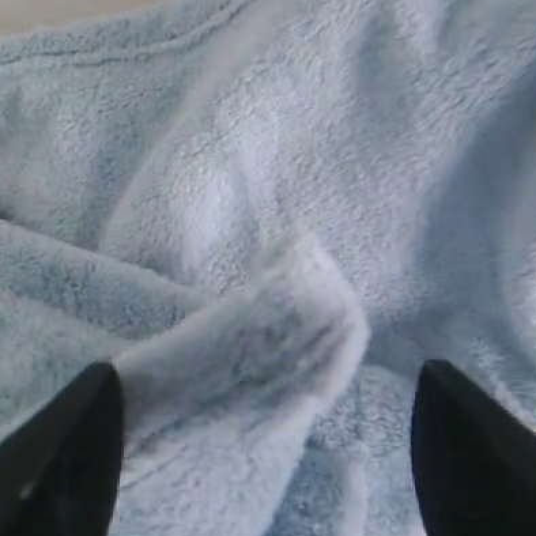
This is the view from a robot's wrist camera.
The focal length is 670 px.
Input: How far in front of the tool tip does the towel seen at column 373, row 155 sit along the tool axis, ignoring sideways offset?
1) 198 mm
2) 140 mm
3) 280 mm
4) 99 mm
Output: 4) 99 mm
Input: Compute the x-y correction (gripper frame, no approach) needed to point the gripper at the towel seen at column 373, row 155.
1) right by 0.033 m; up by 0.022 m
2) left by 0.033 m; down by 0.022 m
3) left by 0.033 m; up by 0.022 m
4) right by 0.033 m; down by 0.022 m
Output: 1) right by 0.033 m; up by 0.022 m
